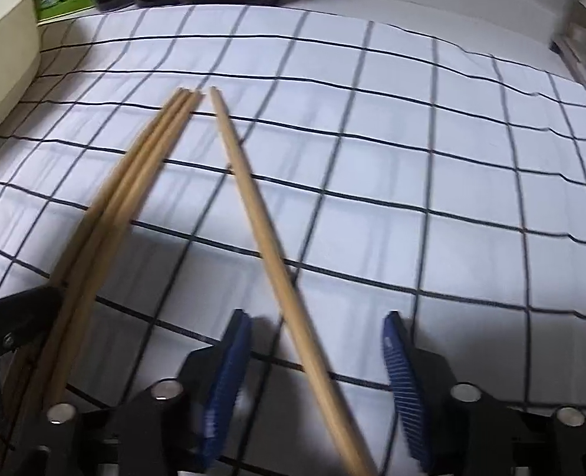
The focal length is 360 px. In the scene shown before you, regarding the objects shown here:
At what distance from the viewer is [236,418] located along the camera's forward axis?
11.1cm

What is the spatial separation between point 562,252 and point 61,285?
22.2 centimetres

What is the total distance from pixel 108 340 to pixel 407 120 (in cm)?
18.0

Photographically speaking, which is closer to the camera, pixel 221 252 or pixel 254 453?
pixel 254 453

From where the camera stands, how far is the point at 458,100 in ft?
0.621

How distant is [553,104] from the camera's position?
0.600 feet

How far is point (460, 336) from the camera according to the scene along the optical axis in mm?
120

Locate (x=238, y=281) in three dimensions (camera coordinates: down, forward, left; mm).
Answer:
(17, 139, 21)

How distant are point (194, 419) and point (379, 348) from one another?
73 mm

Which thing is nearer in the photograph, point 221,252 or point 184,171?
point 221,252

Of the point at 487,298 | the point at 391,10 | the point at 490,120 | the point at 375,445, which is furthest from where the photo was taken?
the point at 391,10

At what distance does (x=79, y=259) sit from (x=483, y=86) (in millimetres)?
247

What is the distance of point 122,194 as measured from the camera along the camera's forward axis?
160 millimetres

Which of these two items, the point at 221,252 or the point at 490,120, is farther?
the point at 490,120

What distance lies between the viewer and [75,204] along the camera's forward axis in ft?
0.533

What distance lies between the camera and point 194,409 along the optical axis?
0.074 m

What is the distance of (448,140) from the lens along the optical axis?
174 millimetres

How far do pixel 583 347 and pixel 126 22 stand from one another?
1.234 ft

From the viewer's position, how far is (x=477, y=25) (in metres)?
0.282

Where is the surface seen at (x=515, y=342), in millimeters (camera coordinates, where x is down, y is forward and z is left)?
(40, 114, -83)

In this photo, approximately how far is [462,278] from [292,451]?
91 mm

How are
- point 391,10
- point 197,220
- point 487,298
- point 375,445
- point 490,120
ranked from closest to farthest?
point 375,445, point 487,298, point 197,220, point 490,120, point 391,10

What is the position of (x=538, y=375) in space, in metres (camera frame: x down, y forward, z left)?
(0.051, 0.105, -0.090)
